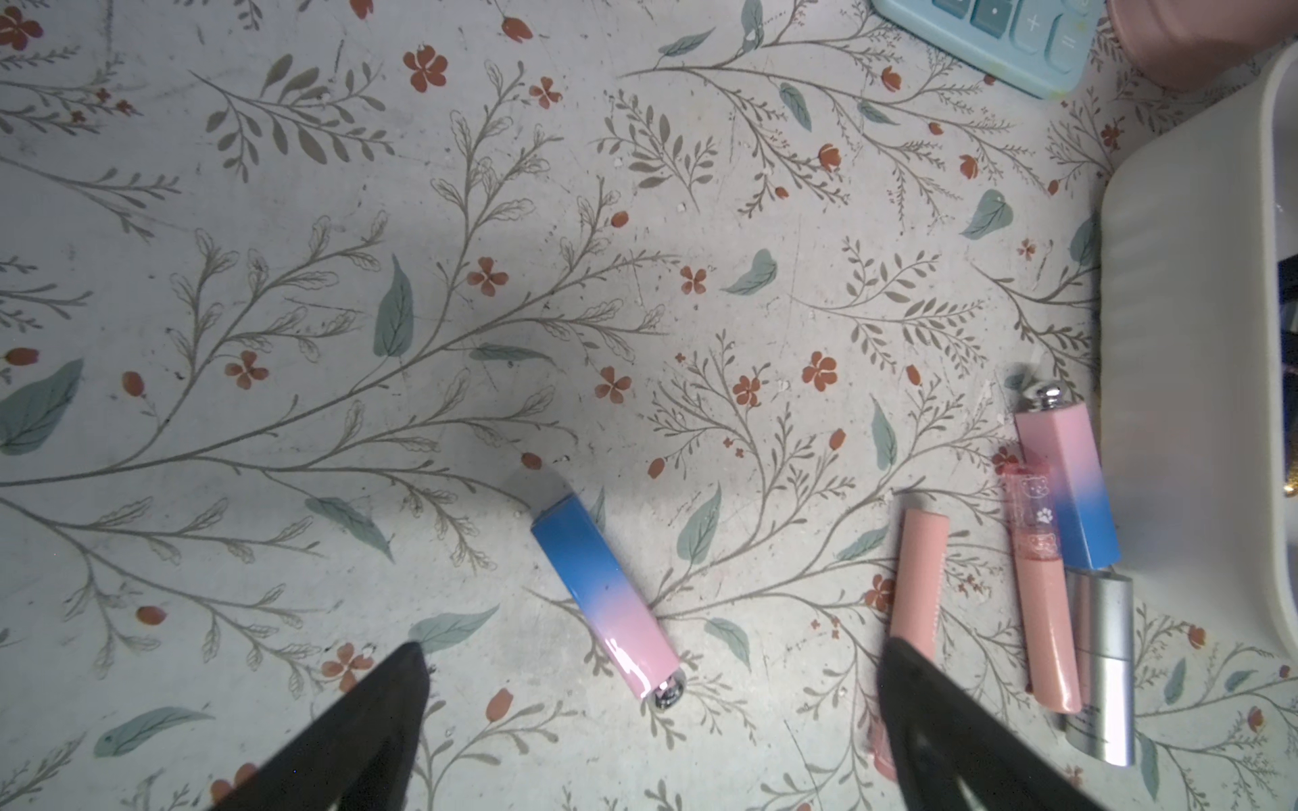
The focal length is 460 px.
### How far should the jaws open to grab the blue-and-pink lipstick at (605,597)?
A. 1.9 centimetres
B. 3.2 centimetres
A

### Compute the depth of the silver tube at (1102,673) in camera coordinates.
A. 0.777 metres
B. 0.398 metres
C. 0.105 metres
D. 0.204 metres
D

